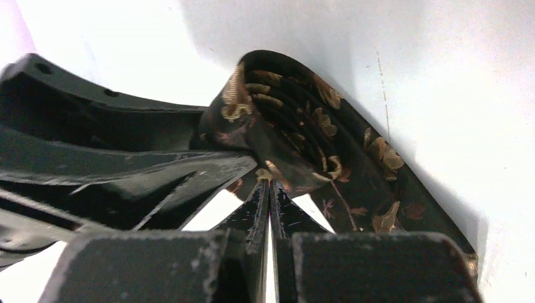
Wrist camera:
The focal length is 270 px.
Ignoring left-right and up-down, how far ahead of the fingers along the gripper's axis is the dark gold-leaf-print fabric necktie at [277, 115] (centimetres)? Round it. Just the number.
5

